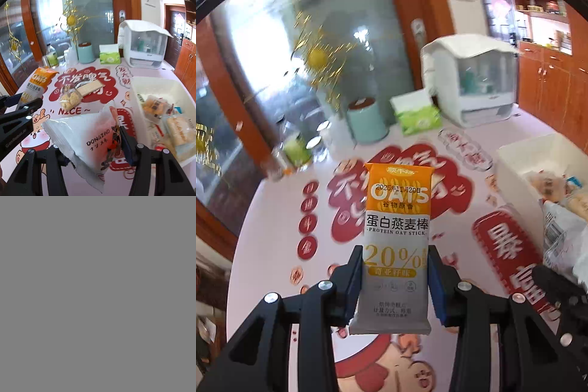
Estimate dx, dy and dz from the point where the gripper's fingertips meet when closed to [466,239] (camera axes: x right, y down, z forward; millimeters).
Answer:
(130, 33, 168)

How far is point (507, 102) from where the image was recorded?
464mm

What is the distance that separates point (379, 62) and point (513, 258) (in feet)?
2.17

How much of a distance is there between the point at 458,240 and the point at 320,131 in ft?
1.70

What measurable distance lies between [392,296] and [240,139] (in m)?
0.75

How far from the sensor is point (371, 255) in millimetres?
103

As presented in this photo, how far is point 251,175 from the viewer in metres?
1.49

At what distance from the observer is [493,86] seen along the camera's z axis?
0.44 m

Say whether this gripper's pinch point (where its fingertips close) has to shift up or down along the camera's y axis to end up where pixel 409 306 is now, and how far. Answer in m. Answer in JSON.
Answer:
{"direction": "down", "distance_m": 0.022}

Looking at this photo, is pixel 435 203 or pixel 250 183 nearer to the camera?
pixel 435 203

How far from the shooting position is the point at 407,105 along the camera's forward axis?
0.55 metres

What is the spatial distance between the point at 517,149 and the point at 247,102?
0.82 metres

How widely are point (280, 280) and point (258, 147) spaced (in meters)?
0.51

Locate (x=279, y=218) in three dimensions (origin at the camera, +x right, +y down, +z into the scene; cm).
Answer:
(-31.7, 6.0, 45.1)

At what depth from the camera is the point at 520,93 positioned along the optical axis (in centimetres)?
153.5

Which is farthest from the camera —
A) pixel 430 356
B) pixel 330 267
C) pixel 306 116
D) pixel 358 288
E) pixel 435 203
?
pixel 306 116

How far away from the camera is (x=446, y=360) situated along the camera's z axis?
173 millimetres

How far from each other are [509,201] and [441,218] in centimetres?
14.4

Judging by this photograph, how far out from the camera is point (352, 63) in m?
0.49

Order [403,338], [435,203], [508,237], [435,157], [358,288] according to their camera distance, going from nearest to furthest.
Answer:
[358,288] < [403,338] < [508,237] < [435,203] < [435,157]

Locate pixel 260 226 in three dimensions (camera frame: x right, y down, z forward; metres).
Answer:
(-0.396, 0.086, 0.450)

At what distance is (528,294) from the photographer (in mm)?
199

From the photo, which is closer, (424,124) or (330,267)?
(330,267)

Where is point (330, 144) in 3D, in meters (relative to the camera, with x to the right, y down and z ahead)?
(-0.205, -0.171, 0.577)

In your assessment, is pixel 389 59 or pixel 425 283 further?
pixel 389 59

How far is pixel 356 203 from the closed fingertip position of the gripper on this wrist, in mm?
301

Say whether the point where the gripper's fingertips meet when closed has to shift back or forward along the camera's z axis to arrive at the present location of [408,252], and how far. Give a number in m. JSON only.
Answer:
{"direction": "back", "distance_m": 0.025}
